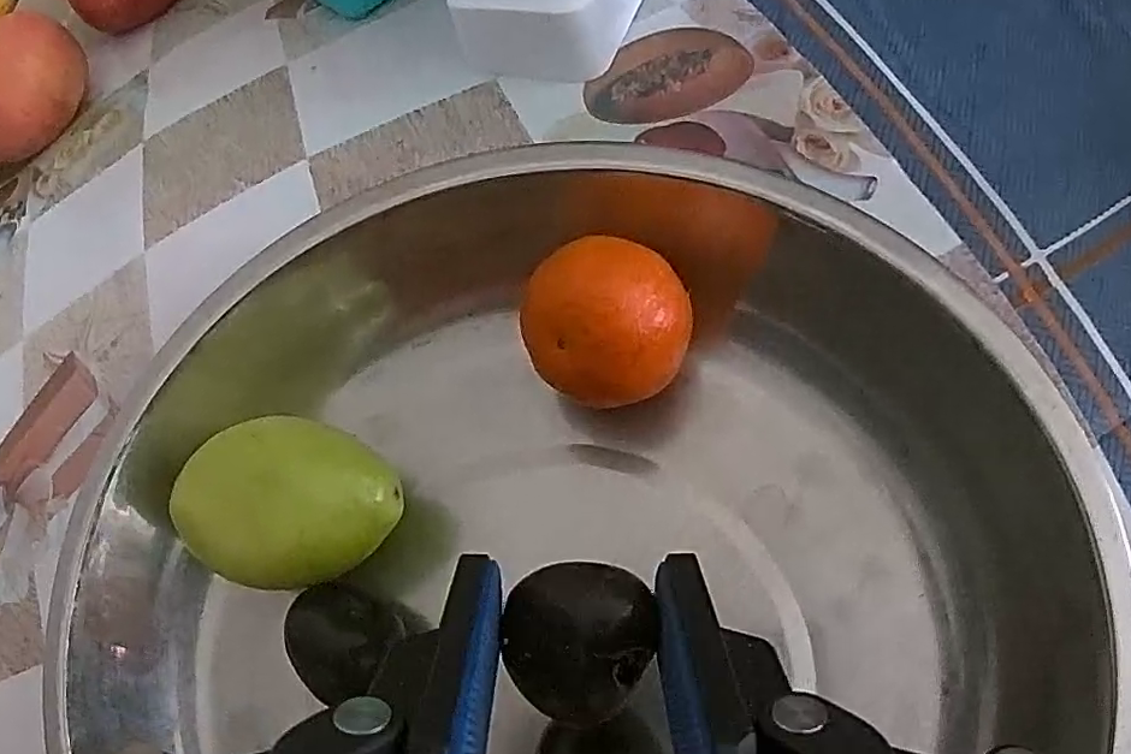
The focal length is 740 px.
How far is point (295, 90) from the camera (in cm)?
23.9
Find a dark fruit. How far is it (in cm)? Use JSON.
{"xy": [576, 622], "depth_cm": 11.0}
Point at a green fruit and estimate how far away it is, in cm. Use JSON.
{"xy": [283, 503], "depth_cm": 14.2}
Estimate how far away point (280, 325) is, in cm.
17.0
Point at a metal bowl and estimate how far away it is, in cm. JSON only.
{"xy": [884, 492], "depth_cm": 14.8}
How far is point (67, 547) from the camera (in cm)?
14.9
